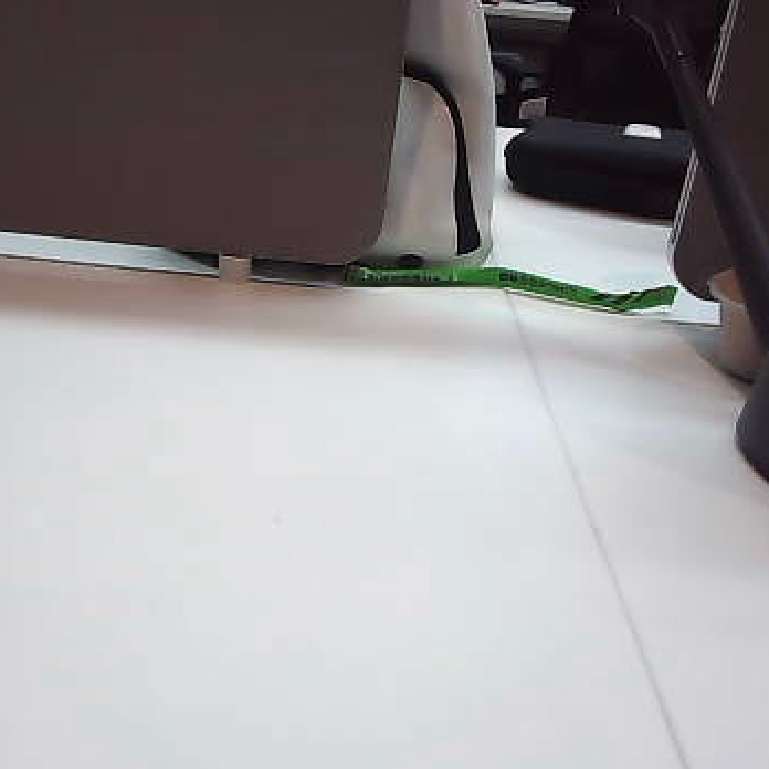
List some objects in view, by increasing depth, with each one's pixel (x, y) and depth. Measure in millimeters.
green measuring tape: [356, 275], 733 mm
black pouch: [591, 164], 998 mm

